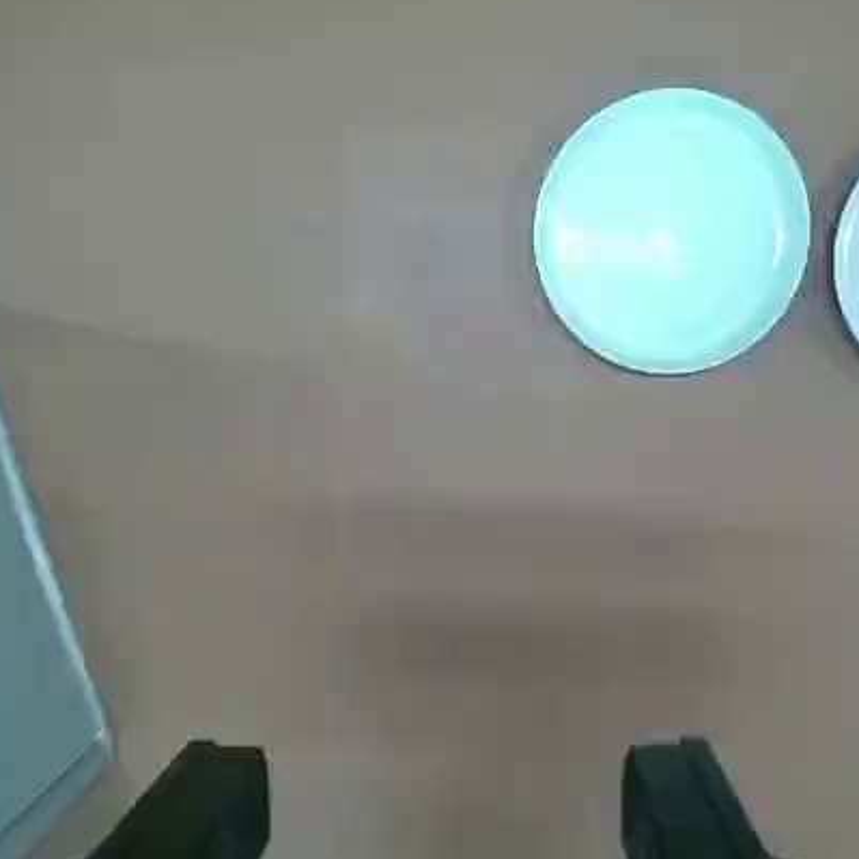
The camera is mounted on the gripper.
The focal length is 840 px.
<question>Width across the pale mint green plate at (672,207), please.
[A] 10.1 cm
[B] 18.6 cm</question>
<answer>B</answer>
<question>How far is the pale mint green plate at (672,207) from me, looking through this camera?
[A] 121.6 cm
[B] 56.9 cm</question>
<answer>B</answer>
